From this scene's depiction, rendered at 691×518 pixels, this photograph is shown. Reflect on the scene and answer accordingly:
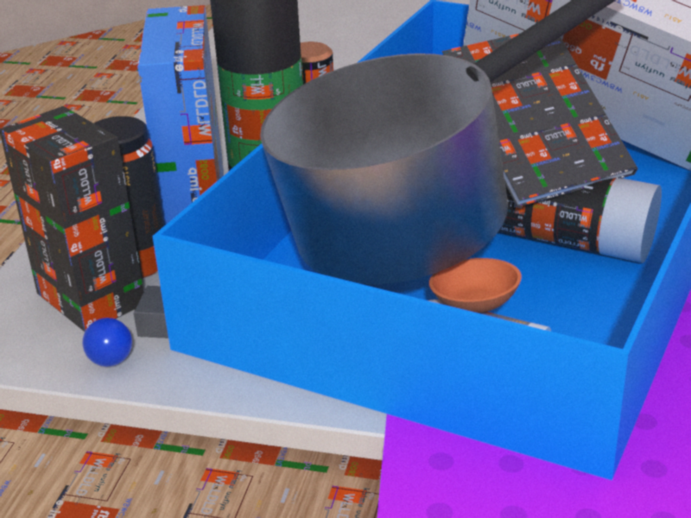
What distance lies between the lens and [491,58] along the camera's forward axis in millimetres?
966

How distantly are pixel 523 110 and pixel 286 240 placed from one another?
27.1 centimetres

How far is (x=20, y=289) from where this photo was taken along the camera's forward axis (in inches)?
42.81

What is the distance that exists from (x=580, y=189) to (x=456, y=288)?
0.593 ft

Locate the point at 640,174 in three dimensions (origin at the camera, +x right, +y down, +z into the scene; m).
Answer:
(0.325, -0.093, 1.223)

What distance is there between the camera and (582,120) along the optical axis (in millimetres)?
1086

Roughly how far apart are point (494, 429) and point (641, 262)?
0.29 m

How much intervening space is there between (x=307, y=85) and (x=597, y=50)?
1.076 feet

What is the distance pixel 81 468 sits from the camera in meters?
1.76

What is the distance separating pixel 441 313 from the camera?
0.83 m

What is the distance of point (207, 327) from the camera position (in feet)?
3.14

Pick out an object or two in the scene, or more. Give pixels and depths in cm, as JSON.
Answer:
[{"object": "bowl", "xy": [476, 284], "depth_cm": 97.0}]

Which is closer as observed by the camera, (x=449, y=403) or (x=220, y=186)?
(x=449, y=403)

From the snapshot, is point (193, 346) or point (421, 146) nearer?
point (193, 346)

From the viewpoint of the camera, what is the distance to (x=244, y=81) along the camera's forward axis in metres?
1.12

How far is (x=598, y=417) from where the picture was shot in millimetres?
813

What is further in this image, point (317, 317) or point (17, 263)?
point (17, 263)

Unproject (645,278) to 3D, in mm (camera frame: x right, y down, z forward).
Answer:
(285, 18, 1055)
